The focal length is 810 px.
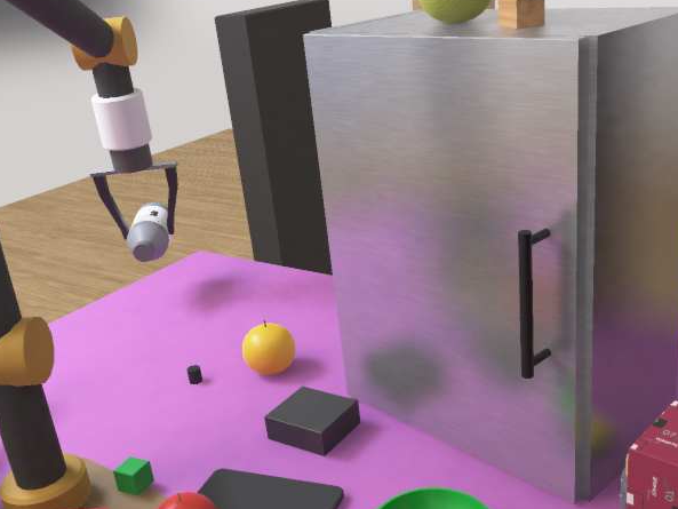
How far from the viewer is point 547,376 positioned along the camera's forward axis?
0.722 m

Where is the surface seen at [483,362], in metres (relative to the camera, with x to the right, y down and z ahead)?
(0.141, 0.105, 0.779)

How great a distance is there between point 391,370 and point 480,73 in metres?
0.362

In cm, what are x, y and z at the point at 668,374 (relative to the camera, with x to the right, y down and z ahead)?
(33.5, 12.2, 80.8)

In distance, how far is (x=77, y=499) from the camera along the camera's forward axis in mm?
820

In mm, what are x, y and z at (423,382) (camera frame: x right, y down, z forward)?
(91, 138, 859)

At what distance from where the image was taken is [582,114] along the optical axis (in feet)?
2.028

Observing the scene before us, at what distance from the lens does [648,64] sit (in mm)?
655

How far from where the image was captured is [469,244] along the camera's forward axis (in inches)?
29.25

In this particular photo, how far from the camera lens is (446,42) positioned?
0.689 meters

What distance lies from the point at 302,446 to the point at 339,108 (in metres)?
0.367

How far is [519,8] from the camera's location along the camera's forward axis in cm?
67.9

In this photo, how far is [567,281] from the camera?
0.670 m

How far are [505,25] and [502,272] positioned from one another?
0.707ft

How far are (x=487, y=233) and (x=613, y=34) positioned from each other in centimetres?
19.8

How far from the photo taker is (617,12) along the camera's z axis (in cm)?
72.3
